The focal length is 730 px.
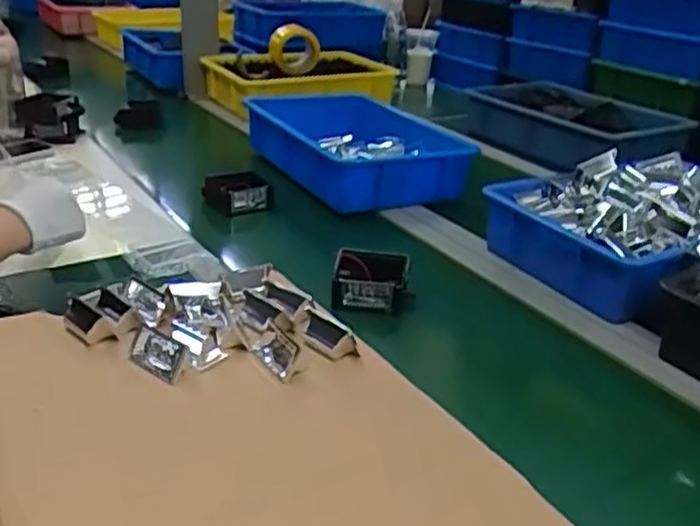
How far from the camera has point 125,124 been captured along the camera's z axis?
5.085 ft

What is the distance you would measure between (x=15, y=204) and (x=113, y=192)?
1.477 ft

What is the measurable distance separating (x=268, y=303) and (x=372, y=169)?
17.70 inches

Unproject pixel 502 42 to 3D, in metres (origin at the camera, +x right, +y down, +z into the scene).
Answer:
(0.418, -0.603, 1.993)

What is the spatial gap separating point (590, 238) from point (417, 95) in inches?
51.72

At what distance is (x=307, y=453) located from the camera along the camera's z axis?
1.905ft

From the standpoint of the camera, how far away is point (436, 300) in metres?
0.92

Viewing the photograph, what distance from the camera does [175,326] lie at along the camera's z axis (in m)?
0.69

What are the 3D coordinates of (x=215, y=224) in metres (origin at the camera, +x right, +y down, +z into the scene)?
(-0.219, -0.063, 1.186)

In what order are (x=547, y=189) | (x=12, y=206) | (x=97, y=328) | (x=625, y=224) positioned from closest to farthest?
1. (x=97, y=328)
2. (x=12, y=206)
3. (x=625, y=224)
4. (x=547, y=189)

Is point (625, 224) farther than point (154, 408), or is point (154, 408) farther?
point (625, 224)

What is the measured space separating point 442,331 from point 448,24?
1389 millimetres

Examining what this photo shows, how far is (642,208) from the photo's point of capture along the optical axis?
960mm

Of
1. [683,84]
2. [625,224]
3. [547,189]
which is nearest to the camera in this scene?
[625,224]

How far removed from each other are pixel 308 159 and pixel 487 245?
37.2 centimetres

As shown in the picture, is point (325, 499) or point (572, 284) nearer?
point (325, 499)

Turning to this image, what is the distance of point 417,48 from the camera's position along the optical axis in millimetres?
2080

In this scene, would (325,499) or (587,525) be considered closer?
(325,499)

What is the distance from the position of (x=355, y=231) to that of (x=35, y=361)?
625 millimetres

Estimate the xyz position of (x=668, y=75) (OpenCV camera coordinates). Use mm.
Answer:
(650, -384, 1488)

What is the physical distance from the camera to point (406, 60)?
6.856ft

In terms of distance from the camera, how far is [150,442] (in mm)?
562

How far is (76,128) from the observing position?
4.905 feet
